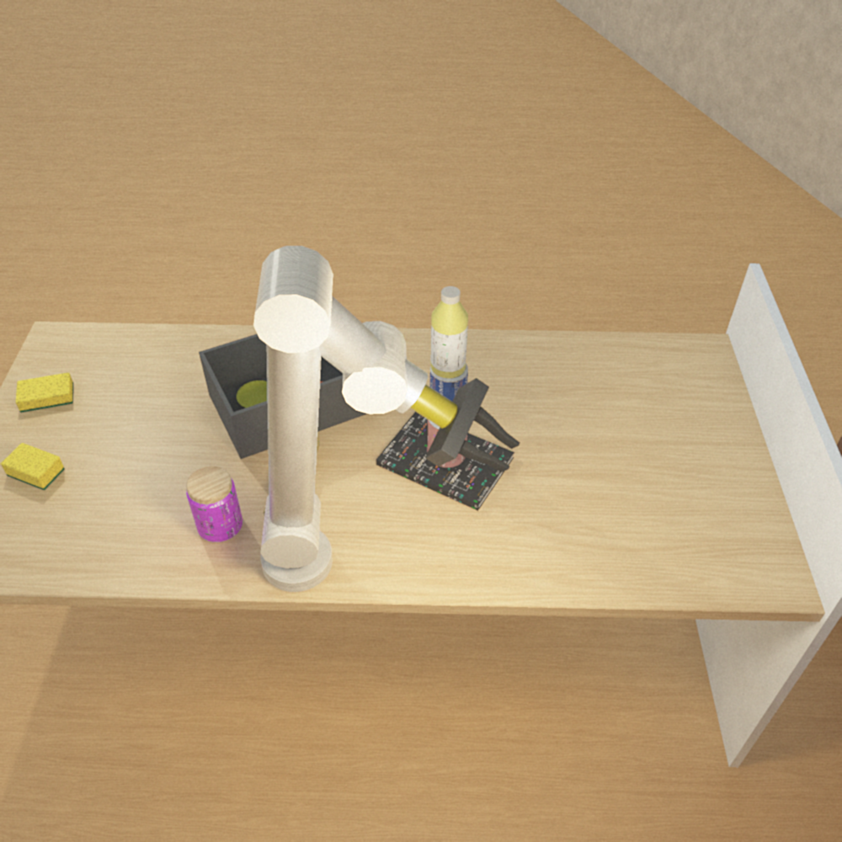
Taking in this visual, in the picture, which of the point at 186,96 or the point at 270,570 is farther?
the point at 186,96

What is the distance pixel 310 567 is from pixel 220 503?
0.615ft

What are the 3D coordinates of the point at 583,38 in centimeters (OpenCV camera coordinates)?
(86.6, -203.5, 454.3)

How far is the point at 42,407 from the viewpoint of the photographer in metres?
1.744

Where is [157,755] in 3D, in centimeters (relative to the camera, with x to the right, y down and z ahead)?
(-57.9, 73.5, 187.5)

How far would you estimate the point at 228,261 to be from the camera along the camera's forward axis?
10.314ft

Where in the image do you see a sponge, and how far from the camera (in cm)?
(45, 392), 173.8 cm

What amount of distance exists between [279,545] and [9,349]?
6.144 ft

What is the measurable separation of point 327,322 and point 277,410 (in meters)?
0.191

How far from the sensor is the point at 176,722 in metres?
1.927

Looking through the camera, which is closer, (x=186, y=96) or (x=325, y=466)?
(x=325, y=466)

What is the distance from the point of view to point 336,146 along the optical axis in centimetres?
373.1

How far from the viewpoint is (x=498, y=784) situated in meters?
1.836

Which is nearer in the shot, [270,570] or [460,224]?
[270,570]

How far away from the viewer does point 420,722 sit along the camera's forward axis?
6.331ft

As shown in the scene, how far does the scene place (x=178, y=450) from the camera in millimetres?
1670

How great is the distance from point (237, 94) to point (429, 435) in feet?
10.107

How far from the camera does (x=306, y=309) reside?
1.024 m
